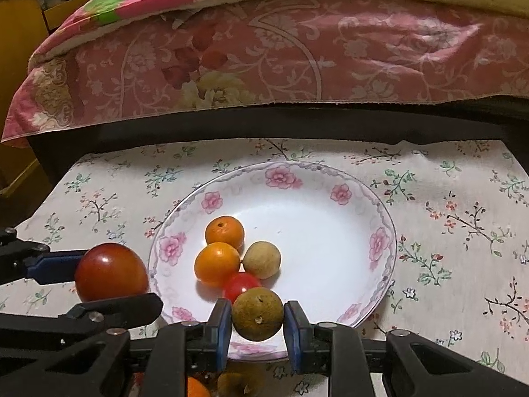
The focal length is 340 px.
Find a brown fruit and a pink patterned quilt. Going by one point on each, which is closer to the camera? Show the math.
Brown fruit: pixel (258, 306), depth ~ 13.8 cm
Pink patterned quilt: pixel (324, 48), depth ~ 29.6 cm
Comparison: 13.8 < 29.6
Closer: brown fruit
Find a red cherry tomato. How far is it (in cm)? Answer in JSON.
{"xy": [110, 271], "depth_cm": 16.2}
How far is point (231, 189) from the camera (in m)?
0.304
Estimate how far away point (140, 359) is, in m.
0.087
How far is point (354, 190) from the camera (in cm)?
26.6
